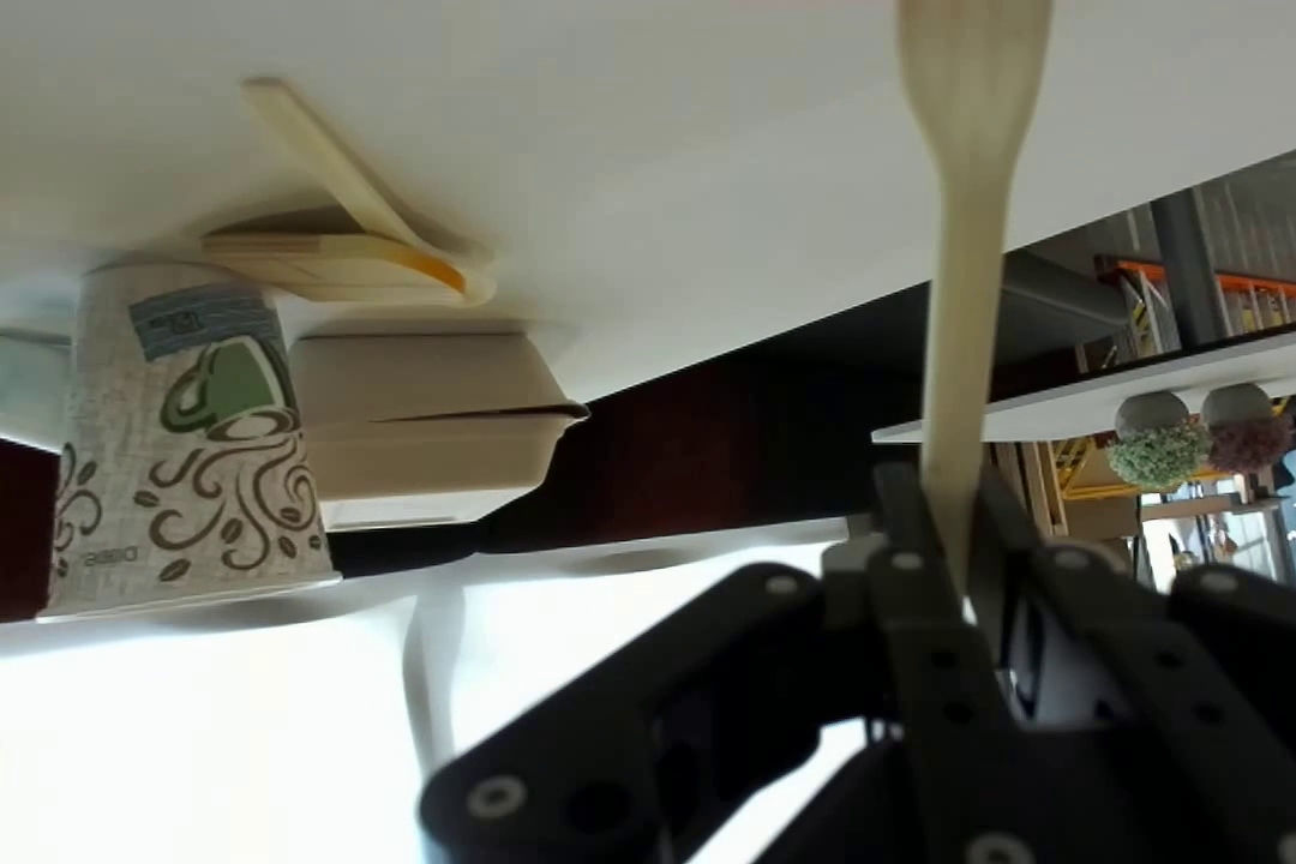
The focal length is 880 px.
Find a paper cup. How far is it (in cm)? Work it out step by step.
Position in the image: (189, 529)
Edges: (155, 265), (189, 604)
Apparent span = sqrt((189 - 155)^2 + (604 - 265)^2) = 341 px
Actual span ≈ 11.5 cm
Depth = focal length * actual span / apparent span = 880 * 11.5 / 341 = 29.7 cm
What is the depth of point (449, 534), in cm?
123.0
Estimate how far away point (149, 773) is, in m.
1.088
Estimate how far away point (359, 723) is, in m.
1.282
